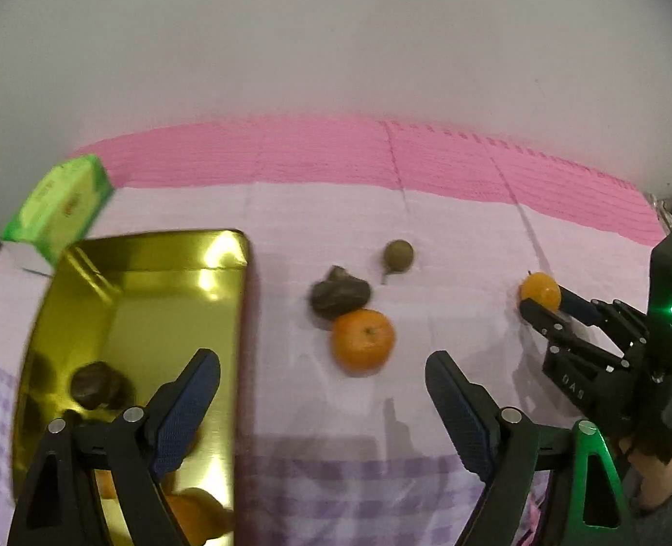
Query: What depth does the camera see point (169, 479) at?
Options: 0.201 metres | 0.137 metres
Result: 0.137 metres
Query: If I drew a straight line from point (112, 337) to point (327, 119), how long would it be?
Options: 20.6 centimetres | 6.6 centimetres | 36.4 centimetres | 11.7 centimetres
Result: 36.4 centimetres
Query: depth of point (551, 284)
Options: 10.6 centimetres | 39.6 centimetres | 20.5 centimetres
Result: 20.5 centimetres
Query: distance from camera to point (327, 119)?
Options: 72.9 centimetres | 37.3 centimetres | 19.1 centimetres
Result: 37.3 centimetres
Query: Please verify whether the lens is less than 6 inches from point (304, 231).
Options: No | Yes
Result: No
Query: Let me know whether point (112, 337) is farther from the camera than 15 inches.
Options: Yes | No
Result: No
